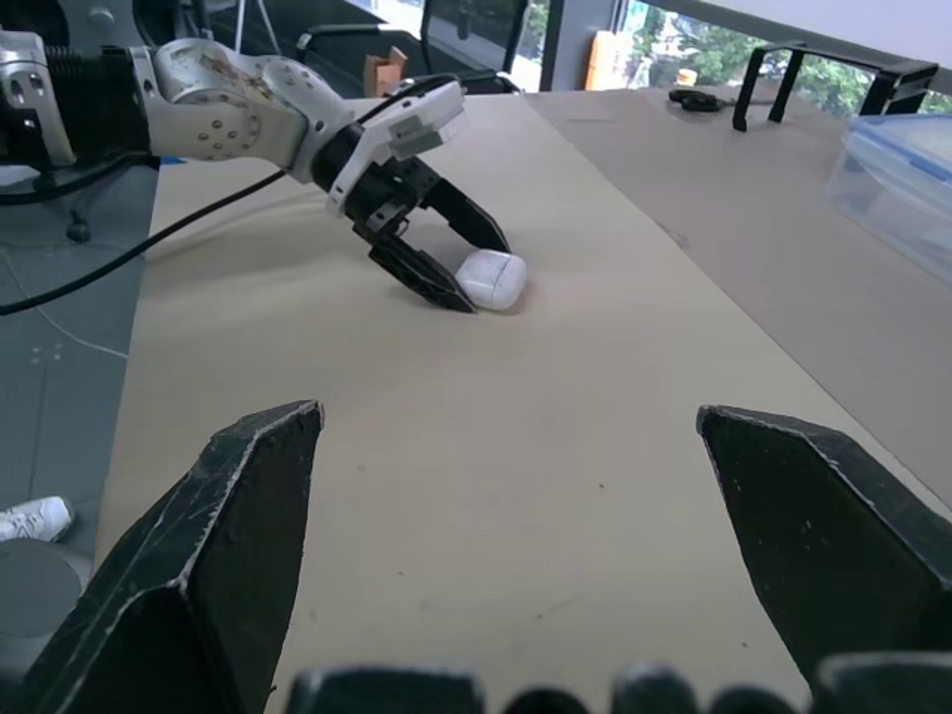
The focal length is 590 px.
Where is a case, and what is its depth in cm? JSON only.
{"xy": [491, 278], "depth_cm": 37.4}
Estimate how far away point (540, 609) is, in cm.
22.8
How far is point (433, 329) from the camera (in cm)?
35.5
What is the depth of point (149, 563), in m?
0.059
